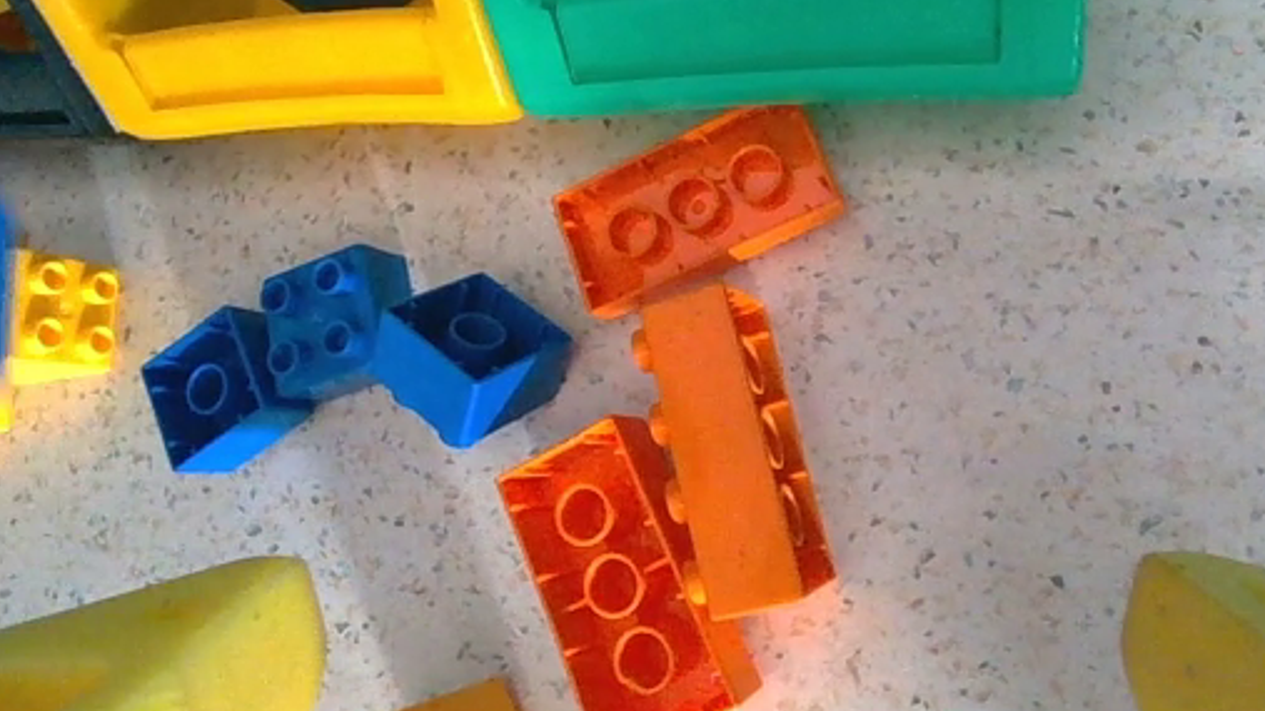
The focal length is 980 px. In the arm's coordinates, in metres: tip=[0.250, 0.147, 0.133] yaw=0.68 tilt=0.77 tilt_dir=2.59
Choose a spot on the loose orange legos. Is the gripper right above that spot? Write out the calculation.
Loose orange legos: pixel (704, 460)
Where the gripper would land: (903, 548)
Error right in the image ≈ -0.034 m
Error up in the image ≈ 0.018 m
Image right, in the arm's axes = (cos(yaw), sin(yaw)) = (cos(0.68), sin(0.68)) = (0.778, 0.629)
Image up, in the arm's axes = (-sin(yaw), cos(yaw)) = (-0.629, 0.778)
Move = error right × image right + error up × image up = -0.034 × (0.778, 0.629) + 0.018 × (-0.629, 0.778) = (-0.038, -0.007) m
Goal = tip + move = (0.250, 0.147) + (-0.038, -0.007) = (0.212, 0.140) m
Length of the move = √((-0.038)² + (-0.007)²) = 0.039 m
Lined up (within 0.02 m)? 0.039 ≥ 0.02, so no
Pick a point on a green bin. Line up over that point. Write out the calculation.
Green bin: pixel (779, 36)
Where the gripper would land: (903, 548)
Error right in the image ≈ -0.014 m
Error up in the image ≈ 0.101 m
Image right, in the arm's axes = (cos(yaw), sin(yaw)) = (cos(0.68), sin(0.68)) = (0.778, 0.629)
Image up, in the arm's axes = (-sin(yaw), cos(yaw)) = (-0.629, 0.778)
Move = error right × image right + error up × image up = -0.014 × (0.778, 0.629) + 0.101 × (-0.629, 0.778) = (-0.074, 0.070) m
Goal = tip + move = (0.250, 0.147) + (-0.074, 0.070) = (0.176, 0.217) m
Length of the move = √((-0.074)² + 0.070²) = 0.102 m
Lined up before moving (within 0.02 m)? 0.102 ≥ 0.02, so no
